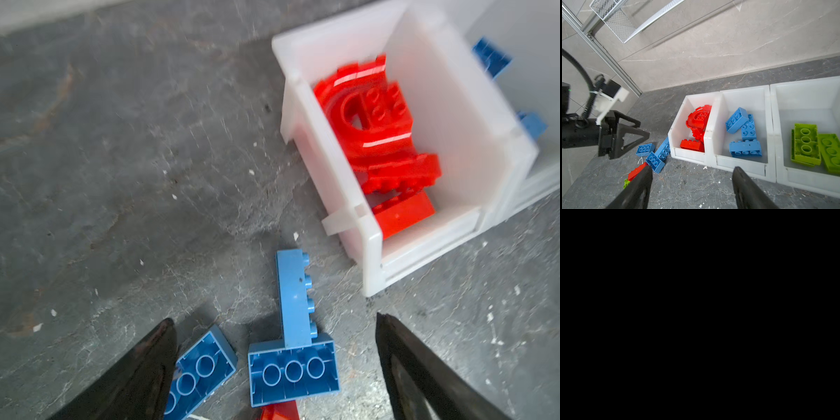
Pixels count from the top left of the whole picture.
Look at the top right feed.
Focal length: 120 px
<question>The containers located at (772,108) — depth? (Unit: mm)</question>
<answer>Approx. 239 millimetres</answer>
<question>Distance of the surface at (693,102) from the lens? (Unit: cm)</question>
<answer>Approx. 39.4 centimetres</answer>
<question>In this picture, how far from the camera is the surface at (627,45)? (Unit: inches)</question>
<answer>Approx. 23.5 inches</answer>
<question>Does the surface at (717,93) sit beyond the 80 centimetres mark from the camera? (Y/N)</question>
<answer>N</answer>
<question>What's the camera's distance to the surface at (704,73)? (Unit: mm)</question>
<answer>Approx. 577 millimetres</answer>
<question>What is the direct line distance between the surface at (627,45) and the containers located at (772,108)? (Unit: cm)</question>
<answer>Approx. 70.6 centimetres</answer>
